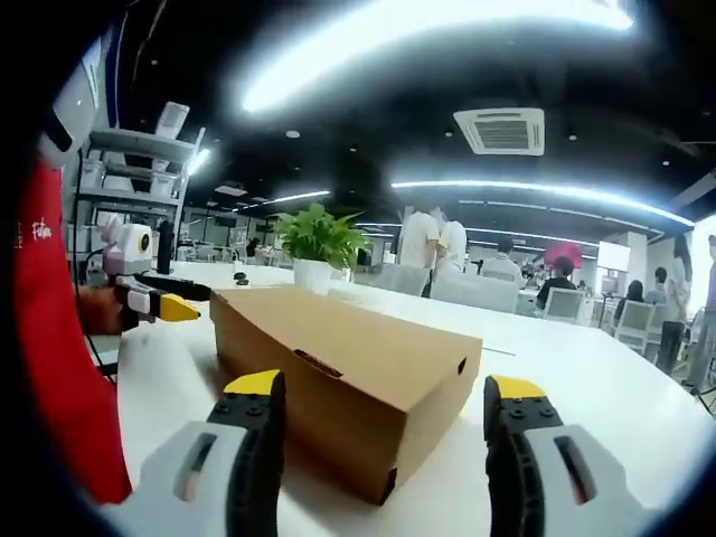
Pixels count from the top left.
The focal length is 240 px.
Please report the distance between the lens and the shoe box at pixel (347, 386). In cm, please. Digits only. 11
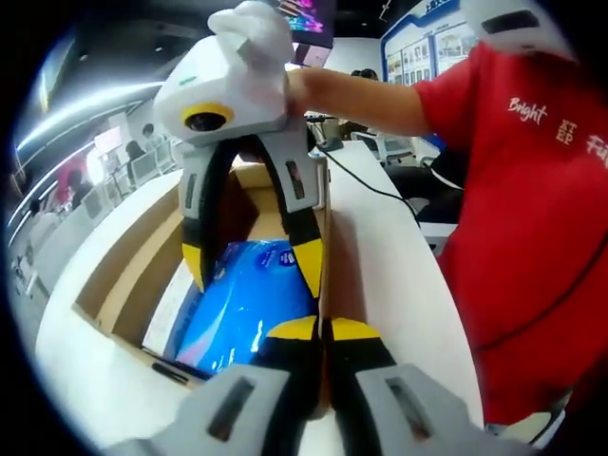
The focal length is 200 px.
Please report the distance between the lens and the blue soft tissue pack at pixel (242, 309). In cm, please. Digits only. 13
